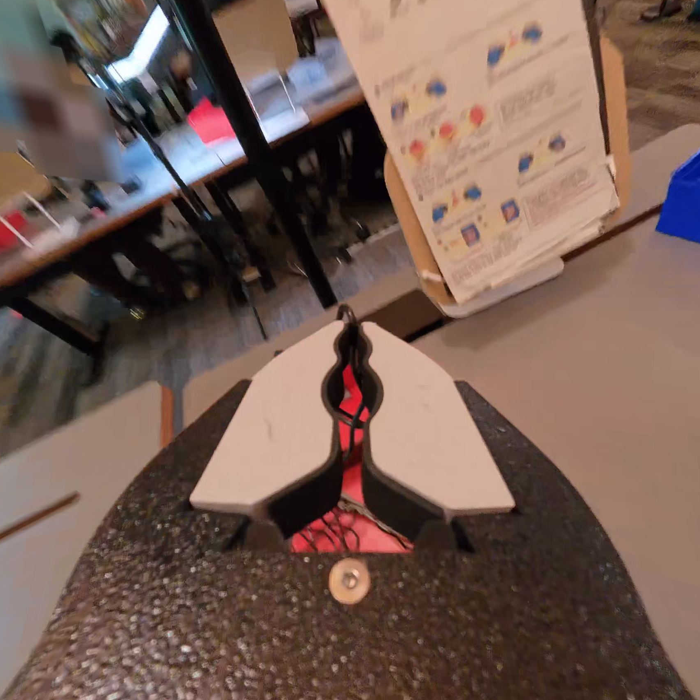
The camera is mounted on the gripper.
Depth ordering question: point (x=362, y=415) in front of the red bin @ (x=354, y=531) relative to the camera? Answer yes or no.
No
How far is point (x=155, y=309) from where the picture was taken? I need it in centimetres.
221.0 centimetres
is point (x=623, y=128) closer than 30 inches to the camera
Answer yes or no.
Yes
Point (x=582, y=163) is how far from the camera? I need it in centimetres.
45.7 centimetres
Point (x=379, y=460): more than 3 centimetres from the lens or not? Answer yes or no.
Yes
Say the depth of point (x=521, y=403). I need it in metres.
0.469 metres
